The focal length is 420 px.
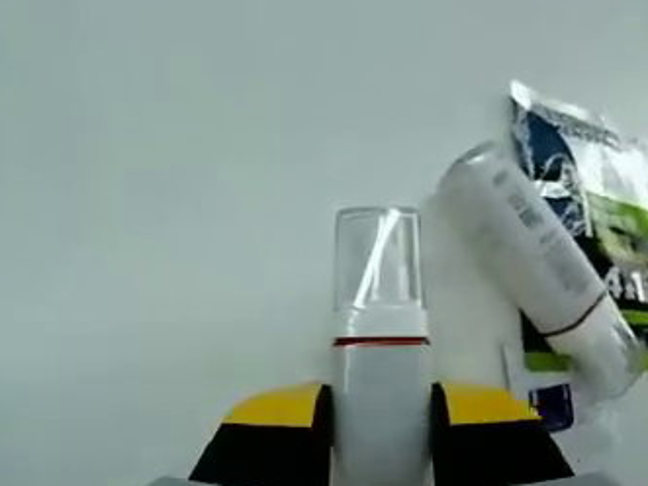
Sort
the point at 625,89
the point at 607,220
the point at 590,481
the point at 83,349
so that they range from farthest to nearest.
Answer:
1. the point at 625,89
2. the point at 607,220
3. the point at 83,349
4. the point at 590,481

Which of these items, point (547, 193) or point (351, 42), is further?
point (351, 42)

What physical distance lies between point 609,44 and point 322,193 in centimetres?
28.5

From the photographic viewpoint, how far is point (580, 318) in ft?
0.457

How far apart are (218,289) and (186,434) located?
5.9cm

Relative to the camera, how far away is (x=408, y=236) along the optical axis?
0.409ft

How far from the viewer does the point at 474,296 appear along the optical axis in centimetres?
16.9

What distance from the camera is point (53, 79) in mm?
185

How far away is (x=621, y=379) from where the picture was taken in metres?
0.143

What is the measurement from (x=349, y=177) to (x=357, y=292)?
77 millimetres

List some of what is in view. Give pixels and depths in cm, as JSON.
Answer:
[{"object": "sachet", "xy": [605, 226], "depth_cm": 18.5}, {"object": "counter", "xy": [151, 157], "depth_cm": 17.6}, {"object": "pump bottle", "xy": [380, 412], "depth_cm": 10.4}, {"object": "tube", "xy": [539, 245], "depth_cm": 14.7}]

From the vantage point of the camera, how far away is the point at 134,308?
15.3cm

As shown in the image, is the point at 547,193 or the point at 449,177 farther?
the point at 547,193

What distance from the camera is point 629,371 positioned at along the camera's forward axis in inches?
5.62

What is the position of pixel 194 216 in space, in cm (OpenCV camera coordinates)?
(-5.5, -1.0, 16.9)

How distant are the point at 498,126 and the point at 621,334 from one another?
125 mm

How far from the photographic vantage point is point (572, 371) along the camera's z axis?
0.518 ft

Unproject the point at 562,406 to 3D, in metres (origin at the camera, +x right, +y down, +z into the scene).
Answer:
(0.103, 0.075, 0.152)
